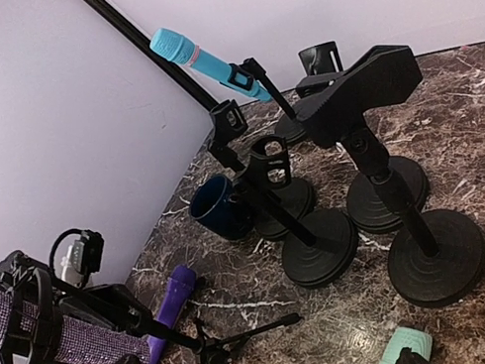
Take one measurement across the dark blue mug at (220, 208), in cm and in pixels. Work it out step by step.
Physical size ≈ 11.6 cm
Opposite edges: (199, 187), (246, 233)
Size in the image = √((246 − 199)² + (233 − 187)²) = 66 px
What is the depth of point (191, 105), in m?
0.980
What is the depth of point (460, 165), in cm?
36.6
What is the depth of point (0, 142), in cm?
62.0
